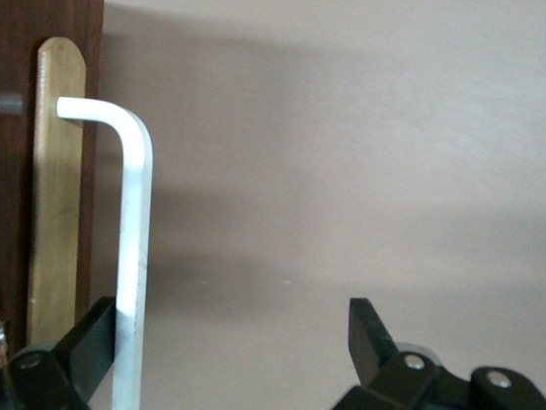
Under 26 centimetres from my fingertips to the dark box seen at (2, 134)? Yes
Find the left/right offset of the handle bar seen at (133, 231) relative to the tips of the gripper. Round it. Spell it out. Three centimetres to the left
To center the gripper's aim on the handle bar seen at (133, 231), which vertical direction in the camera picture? Up
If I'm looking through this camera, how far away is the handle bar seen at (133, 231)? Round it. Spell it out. Thirteen centimetres
